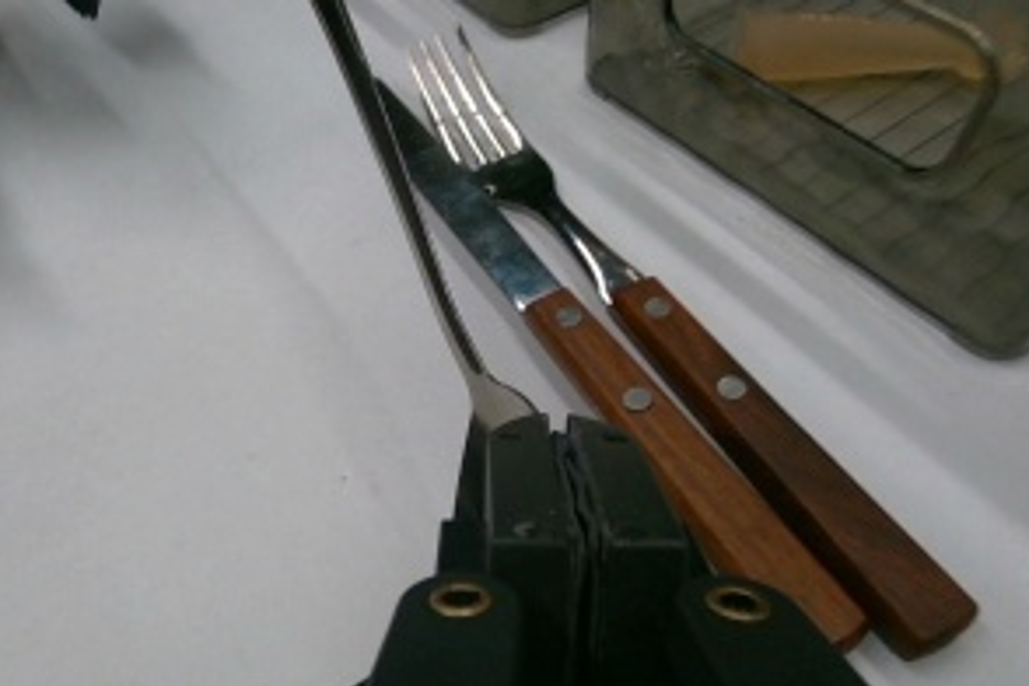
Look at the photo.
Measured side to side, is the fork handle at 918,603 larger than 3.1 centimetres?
nope
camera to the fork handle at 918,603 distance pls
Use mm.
134 millimetres
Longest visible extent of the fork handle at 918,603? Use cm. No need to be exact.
10 centimetres
